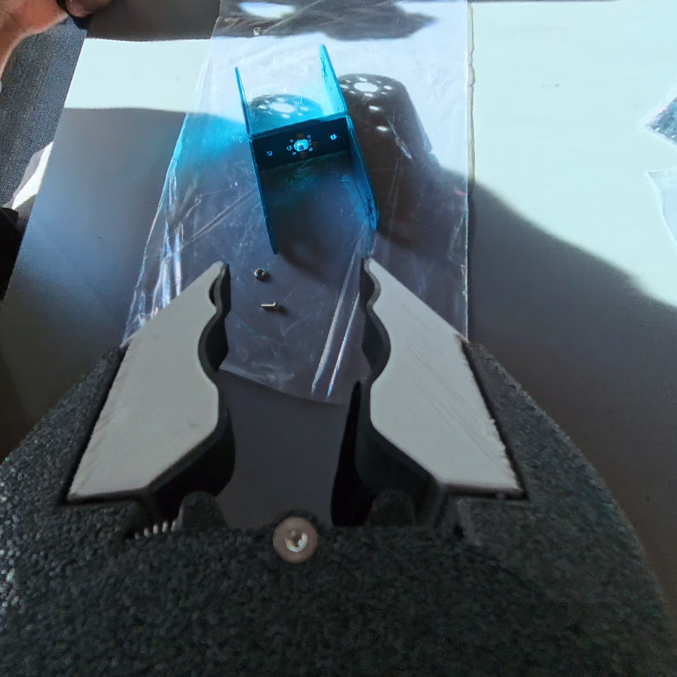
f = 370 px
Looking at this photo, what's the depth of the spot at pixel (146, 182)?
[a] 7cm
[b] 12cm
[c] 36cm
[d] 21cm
d
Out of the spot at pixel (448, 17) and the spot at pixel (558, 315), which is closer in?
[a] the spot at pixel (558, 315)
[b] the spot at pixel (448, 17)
a
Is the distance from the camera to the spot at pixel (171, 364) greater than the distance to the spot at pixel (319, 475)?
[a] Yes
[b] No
b
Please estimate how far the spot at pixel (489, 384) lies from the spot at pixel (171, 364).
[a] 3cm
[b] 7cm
b
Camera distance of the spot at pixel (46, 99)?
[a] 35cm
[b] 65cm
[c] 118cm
c
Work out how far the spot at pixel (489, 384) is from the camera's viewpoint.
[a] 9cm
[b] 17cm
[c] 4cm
a
